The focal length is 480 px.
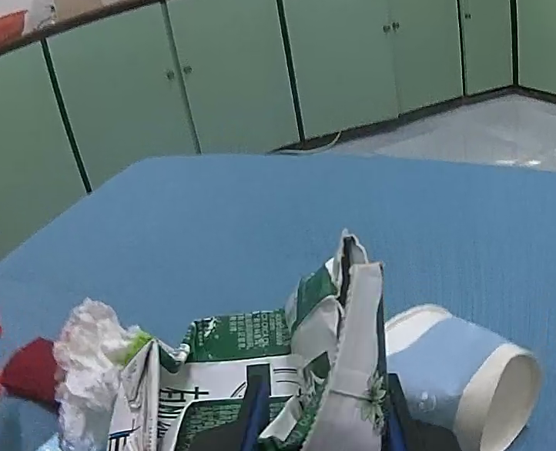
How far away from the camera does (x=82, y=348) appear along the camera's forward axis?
222 millimetres

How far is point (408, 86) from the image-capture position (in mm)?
2059

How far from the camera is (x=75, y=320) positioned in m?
0.238

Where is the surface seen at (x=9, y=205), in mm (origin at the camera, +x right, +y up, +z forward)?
(-945, 86, 1473)

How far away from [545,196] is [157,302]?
31.8 centimetres

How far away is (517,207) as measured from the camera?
34.1cm

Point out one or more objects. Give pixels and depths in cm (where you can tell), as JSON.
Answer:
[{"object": "paper cup", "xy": [465, 381], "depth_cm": 16.0}, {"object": "crushed milk carton", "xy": [322, 358]}, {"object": "dark red scrap", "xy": [34, 370], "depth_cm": 26.5}]

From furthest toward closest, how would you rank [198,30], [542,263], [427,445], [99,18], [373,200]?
[198,30] > [99,18] > [373,200] > [542,263] > [427,445]

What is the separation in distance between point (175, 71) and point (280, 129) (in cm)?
49.4

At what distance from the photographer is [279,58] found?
1.774 metres

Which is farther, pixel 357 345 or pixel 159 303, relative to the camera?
pixel 159 303

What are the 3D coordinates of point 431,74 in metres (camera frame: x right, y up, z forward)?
(0.712, 0.732, 2.088)

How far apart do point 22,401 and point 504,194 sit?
1.303 feet

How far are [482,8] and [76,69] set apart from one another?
1904mm

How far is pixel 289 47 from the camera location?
5.819 feet

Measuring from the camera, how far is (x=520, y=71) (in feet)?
7.528

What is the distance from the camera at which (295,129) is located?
192.1 centimetres

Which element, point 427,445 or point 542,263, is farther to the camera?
point 542,263
